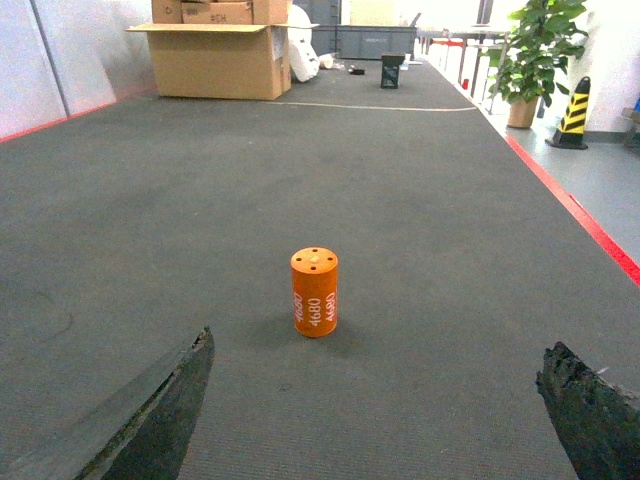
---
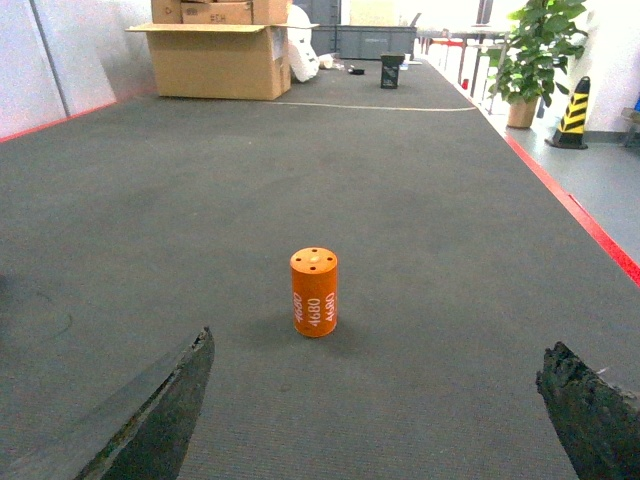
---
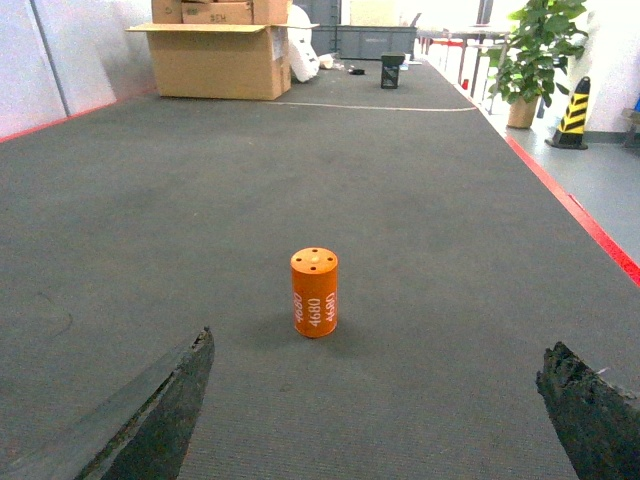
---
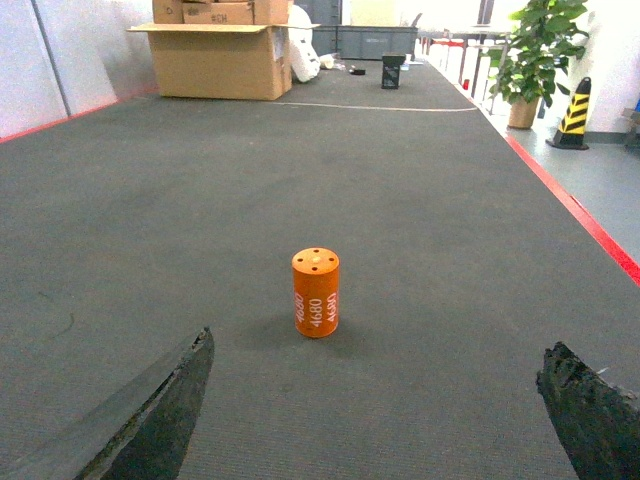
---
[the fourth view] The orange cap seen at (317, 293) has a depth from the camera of 37.3cm.
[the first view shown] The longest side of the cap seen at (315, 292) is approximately 9.1cm.
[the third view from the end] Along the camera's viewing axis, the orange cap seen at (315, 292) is 37.3cm out.
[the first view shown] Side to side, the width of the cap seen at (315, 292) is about 4.3cm.
